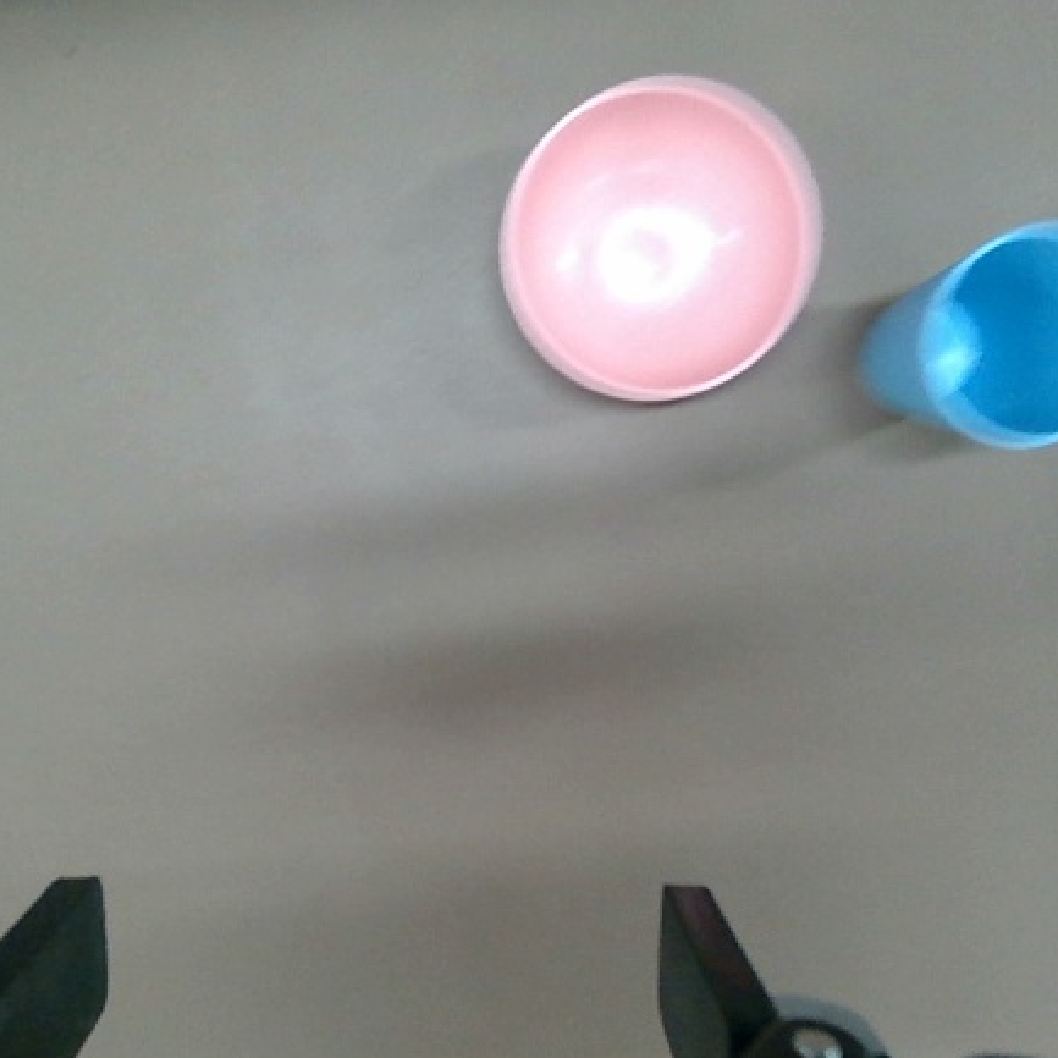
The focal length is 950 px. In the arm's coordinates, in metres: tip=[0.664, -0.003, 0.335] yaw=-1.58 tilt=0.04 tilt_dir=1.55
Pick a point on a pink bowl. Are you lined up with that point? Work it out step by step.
Pink bowl: pixel (660, 238)
Spot straight below the gripper: (454, 601)
Offset right in the picture ~ 0.101 m
Offset up in the picture ~ 0.178 m
Picture right, in the arm's axes = (cos(yaw), sin(yaw)) = (cos(-1.58), sin(-1.58)) = (-0.009, -1.000)
Picture up, in the arm's axes = (-sin(yaw), cos(yaw)) = (1.000, -0.009)
Move = offset right * picture right + offset up * picture up = 0.101 * (-0.009, -1.000) + 0.178 * (1.000, -0.009) = (0.177, -0.103) m
Goal = tip + move = (0.664, -0.003) + (0.177, -0.103) = (0.841, -0.106) m
Distance to move = sqrt(0.177**2 + (-0.103)**2) = 0.205 m
Lined up (within 0.02 m)? 0.205 >= 0.02, so no
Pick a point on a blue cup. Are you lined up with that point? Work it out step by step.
Blue cup: pixel (1034, 335)
Spot straight below the gripper: (454, 601)
Offset right in the picture ~ 0.259 m
Offset up in the picture ~ 0.125 m
Picture right, in the arm's axes = (cos(yaw), sin(yaw)) = (cos(-1.58), sin(-1.58)) = (-0.009, -1.000)
Picture up, in the arm's axes = (-sin(yaw), cos(yaw)) = (1.000, -0.009)
Move = offset right * picture right + offset up * picture up = 0.259 * (-0.009, -1.000) + 0.125 * (1.000, -0.009) = (0.123, -0.260) m
Goal = tip + move = (0.664, -0.003) + (0.123, -0.260) = (0.787, -0.263) m
Distance to move = sqrt(0.123**2 + (-0.260)**2) = 0.288 m
Lined up (within 0.02 m)? 0.288 >= 0.02, so no
